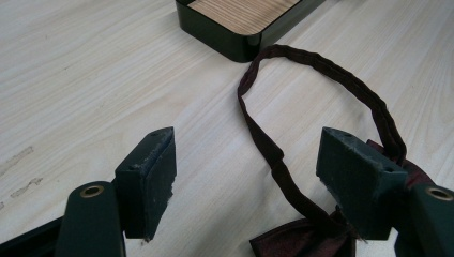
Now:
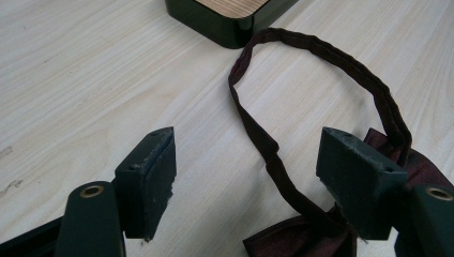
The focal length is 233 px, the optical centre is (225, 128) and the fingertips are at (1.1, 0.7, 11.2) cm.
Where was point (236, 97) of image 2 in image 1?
[243, 107]
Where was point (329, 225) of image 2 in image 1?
[330, 225]
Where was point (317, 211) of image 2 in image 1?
[319, 211]
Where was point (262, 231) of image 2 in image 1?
[268, 232]
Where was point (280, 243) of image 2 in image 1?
[284, 243]
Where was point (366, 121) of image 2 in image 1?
[365, 133]
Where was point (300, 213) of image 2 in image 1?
[303, 215]
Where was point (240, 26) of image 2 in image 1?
[249, 42]
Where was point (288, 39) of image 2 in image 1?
[293, 55]
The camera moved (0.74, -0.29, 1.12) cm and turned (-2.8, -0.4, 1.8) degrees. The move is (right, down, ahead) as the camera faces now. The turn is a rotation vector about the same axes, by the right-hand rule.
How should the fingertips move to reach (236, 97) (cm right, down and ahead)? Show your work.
Same point in image 1: (243, 107)
Lens distortion: small
Corrected for the turn = (243, 107) rotated by (2.8, 0.4, -1.8) degrees = (244, 95)
Disparity in x = 244 - 236 = 8 px, too small to triangulate
Depth ≈ 16.9 cm
Right of the camera = (x - centre x) * depth / focal length = (236 - 225) * 16.9 / 233 = 0.8 cm
Down from the camera = (y - centre y) * depth / focal length = (97 - 128) * 16.9 / 233 = -2.2 cm
From the fingertips = (right, down, depth) - fingertips = (0.8, -2.2, 16.9) - (1.1, 0.7, 11.2) = (-0.3, -2.9, 5.7) cm
Between the fingers? no
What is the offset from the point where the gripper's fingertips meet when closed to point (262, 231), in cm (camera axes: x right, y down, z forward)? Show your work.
Same point in image 1: (268, 232)
Lens distortion: small
Corrected for the turn = (268, 232) rotated by (2.8, 0.4, -1.8) degrees = (272, 217)
Disparity in y = 217 - 231 = -14 px
Pixels from centre = 217 - 128 = 89 px
Depth = (focal length * move down - pixels from centre * move ahead) / disparity = (233 * (-0.29) - 89 * 1.12) / (-14) = (-67.57 - 99.68) / (-14) = -167.25 / (-14) = 11.9 cm
Right of the camera = (x - centre x) * depth / focal length = (262 - 225) * 11.9 / 233 = 1.9 cm
Down from the camera = (y - centre y) * depth / focal length = (231 - 128) * 11.9 / 233 = 5.3 cm
From the fingertips = (right, down, depth) - fingertips = (1.9, 5.3, 11.9) - (1.1, 0.7, 11.2) = (0.8, 4.6, 0.7) cm
Between the fingers? no
